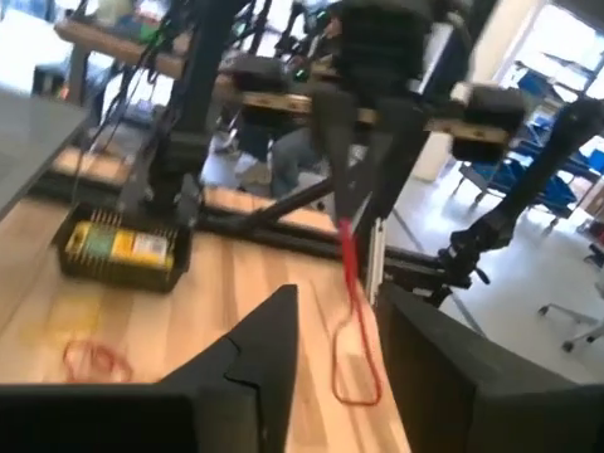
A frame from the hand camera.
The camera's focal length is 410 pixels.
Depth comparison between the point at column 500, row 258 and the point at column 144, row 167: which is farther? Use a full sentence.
Given the point at column 500, row 258 and the point at column 144, row 167, the farther one from the lens is the point at column 500, row 258.

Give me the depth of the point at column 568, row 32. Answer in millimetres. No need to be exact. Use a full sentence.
From the lens, the point at column 568, row 32 is about 4193 millimetres away.

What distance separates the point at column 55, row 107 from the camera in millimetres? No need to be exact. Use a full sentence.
In this image, the depth of the point at column 55, row 107 is roughly 525 millimetres.

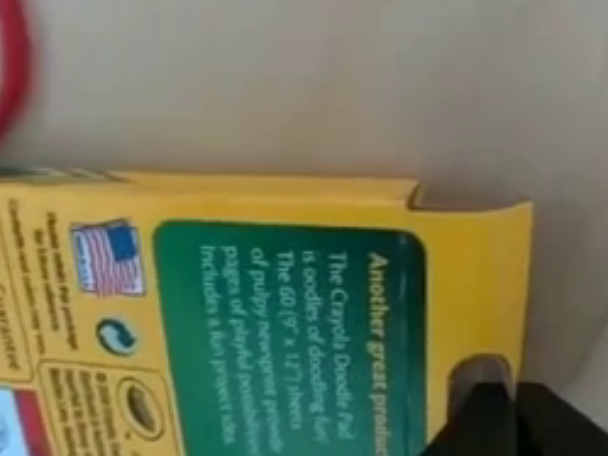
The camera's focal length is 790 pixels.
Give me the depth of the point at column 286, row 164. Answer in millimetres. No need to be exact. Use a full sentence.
From the lens, the point at column 286, row 164 is about 110 millimetres away.

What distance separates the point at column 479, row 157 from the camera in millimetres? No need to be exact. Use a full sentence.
In this image, the depth of the point at column 479, row 157 is roughly 101 millimetres.

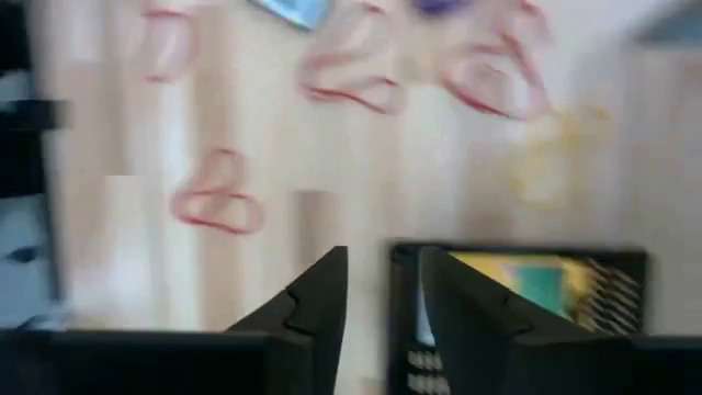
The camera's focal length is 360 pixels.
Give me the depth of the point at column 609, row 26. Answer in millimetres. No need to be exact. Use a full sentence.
From the lens, the point at column 609, row 26 is about 240 millimetres away.

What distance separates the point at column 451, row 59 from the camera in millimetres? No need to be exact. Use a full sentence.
In this image, the depth of the point at column 451, row 59 is roughly 259 millimetres.

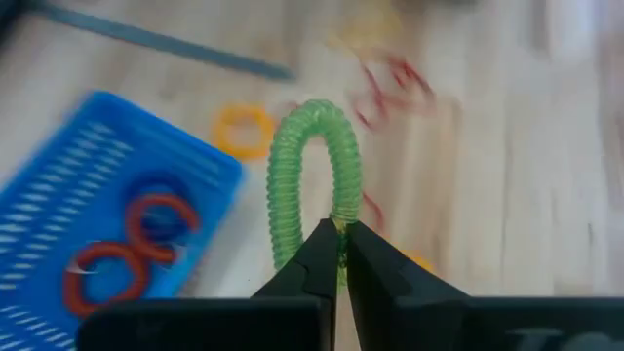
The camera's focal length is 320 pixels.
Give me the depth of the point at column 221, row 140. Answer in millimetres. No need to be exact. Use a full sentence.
From the lens, the point at column 221, row 140 is about 257 millimetres away.

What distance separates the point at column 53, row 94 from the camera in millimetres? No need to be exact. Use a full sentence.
In this image, the depth of the point at column 53, row 94 is roughly 258 millimetres.

